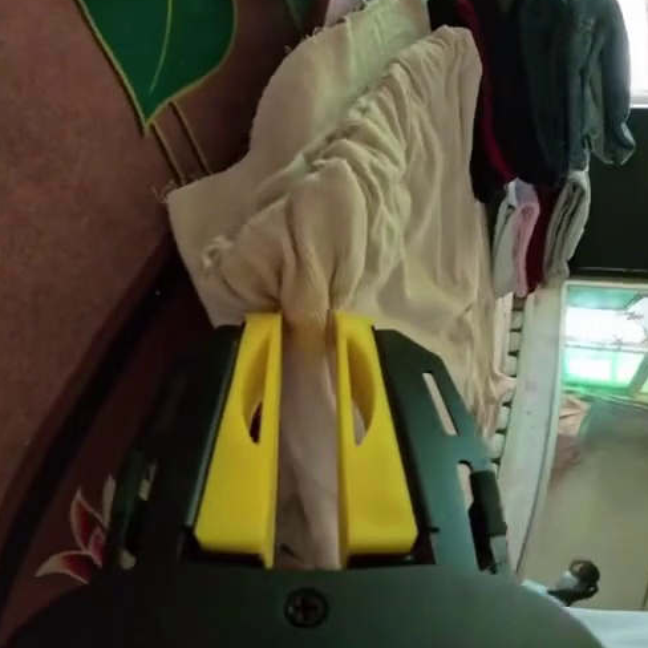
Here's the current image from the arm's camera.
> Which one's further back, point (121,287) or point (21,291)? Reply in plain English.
Point (121,287) is the more distant one.
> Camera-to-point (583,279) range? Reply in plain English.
1.774m.
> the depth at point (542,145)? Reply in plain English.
The camera is 0.481m from point (542,145).
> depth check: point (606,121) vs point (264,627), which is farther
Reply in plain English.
Point (606,121), it's more distant.
